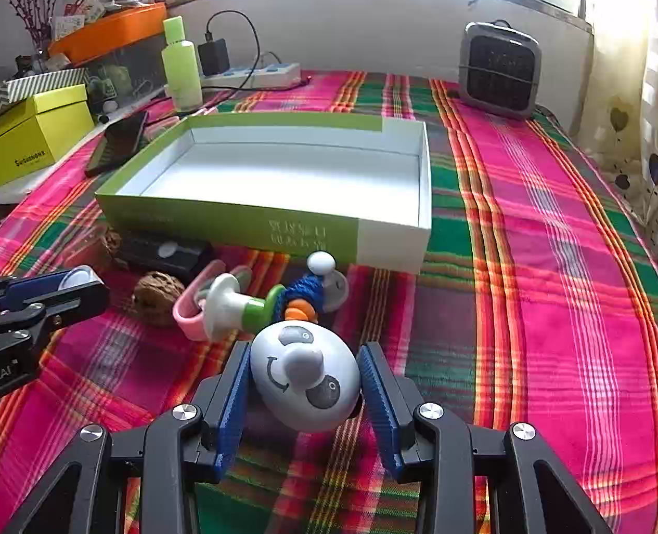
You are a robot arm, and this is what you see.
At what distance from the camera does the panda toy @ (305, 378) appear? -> about 9.9cm
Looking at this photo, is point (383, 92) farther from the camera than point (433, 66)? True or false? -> false
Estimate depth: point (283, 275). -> about 18.5cm
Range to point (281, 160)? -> about 27.3cm
